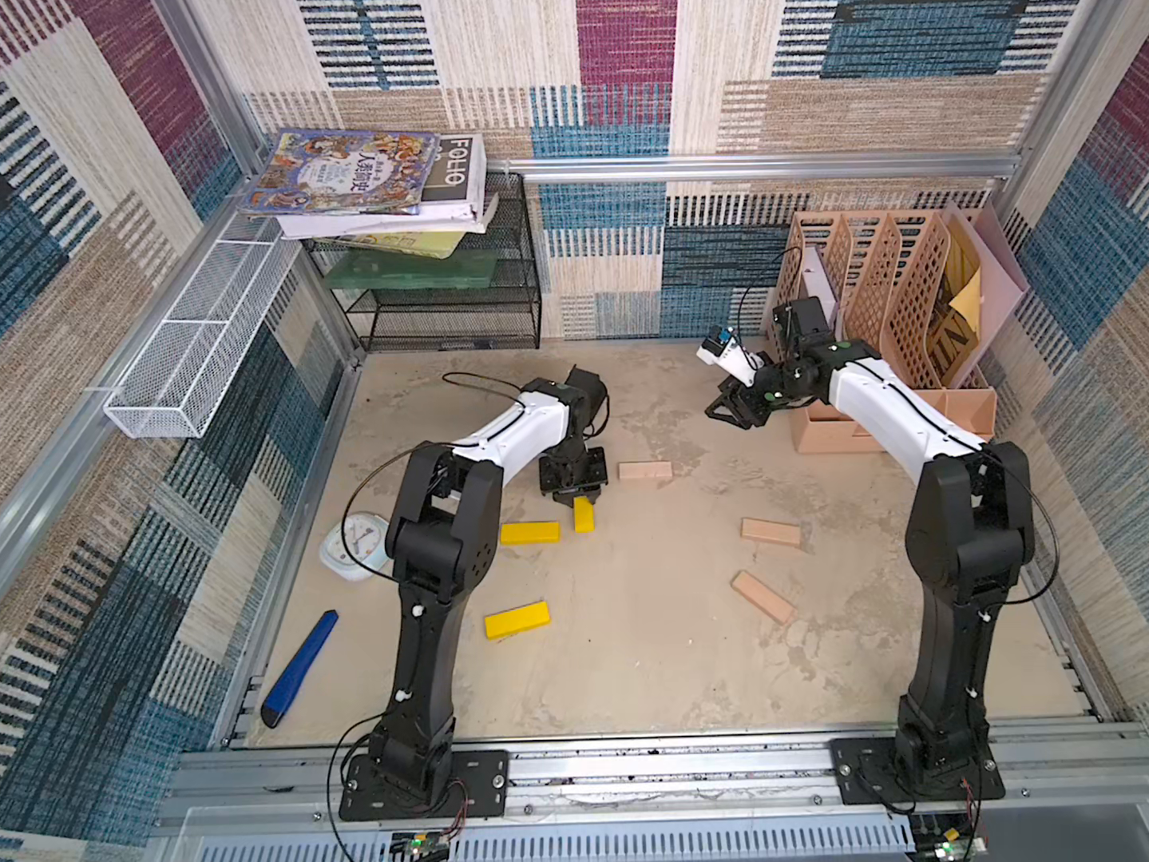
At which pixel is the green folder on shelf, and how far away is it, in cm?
(347, 268), 101.4 cm
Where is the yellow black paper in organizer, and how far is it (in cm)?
(953, 329), 100.8 cm
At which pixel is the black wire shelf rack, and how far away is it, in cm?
(393, 291), 116.2 cm
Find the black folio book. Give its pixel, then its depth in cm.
(455, 200), 82.0 cm
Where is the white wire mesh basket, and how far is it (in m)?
(176, 377), 0.725 m
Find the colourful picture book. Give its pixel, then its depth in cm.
(314, 172), 83.0 cm
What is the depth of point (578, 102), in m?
0.888
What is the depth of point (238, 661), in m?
0.894
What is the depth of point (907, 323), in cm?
115.1
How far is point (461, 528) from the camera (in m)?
0.571
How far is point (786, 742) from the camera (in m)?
0.793
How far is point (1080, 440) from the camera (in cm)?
88.1
